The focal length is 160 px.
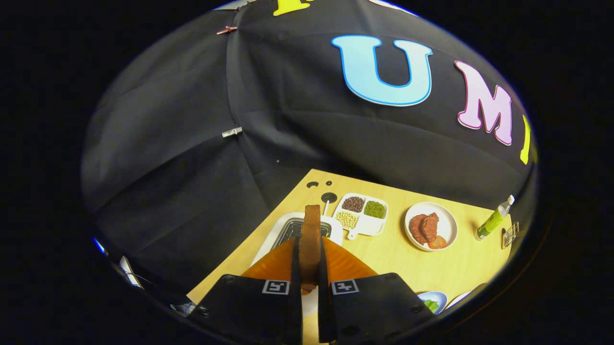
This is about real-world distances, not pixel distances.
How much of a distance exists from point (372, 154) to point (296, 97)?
398 mm

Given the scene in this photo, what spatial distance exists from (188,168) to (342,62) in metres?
0.73

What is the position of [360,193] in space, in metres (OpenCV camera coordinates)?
(0.180, 0.063, 0.560)

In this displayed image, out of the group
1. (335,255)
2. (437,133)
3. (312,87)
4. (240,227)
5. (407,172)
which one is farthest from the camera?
(240,227)

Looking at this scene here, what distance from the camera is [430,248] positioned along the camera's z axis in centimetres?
29.5

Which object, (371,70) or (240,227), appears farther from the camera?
(240,227)

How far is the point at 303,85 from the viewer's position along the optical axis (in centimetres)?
49.8

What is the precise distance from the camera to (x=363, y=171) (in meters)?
0.64

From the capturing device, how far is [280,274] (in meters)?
0.08

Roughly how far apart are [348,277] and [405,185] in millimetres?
628

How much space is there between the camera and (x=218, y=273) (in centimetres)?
30.3

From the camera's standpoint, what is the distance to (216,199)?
655mm

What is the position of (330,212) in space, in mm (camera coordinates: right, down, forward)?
(62, 123, 492)

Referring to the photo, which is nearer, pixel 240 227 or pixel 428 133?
pixel 428 133

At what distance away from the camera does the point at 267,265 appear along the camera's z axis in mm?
92

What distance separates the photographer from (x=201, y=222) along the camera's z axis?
586mm

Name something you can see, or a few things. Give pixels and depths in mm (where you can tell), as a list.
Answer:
- wooden table (393,254): 333 mm
- white divided dish (362,215): 449 mm
- white toaster (330,231): 247 mm
- blue-rimmed plate (438,298)
- green bottle (494,219)

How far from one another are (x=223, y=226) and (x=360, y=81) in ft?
3.13
